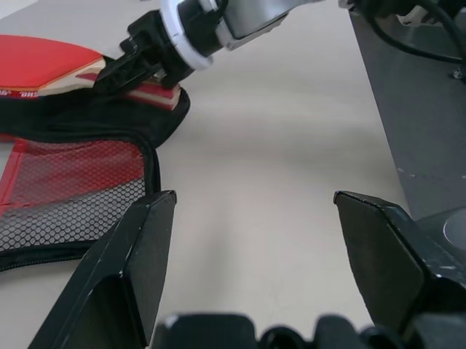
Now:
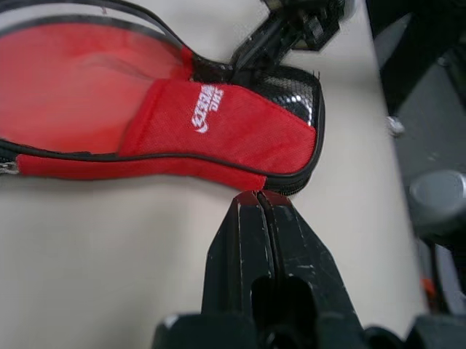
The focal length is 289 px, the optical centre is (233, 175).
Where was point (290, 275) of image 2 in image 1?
on the gripper
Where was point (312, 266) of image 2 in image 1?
on the gripper
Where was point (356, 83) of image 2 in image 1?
[351, 128]
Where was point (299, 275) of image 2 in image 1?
on the gripper
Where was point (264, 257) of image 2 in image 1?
on the gripper
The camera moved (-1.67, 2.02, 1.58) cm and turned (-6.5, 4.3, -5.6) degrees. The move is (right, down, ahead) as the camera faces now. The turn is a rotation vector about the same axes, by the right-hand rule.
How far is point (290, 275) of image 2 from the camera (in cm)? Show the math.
Match in image 1: it moves with the camera, so can't triangulate
Depth by eye ~ 5.9 cm
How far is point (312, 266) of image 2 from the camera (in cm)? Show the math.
Match in image 1: it moves with the camera, so can't triangulate
Depth by eye ~ 6.2 cm
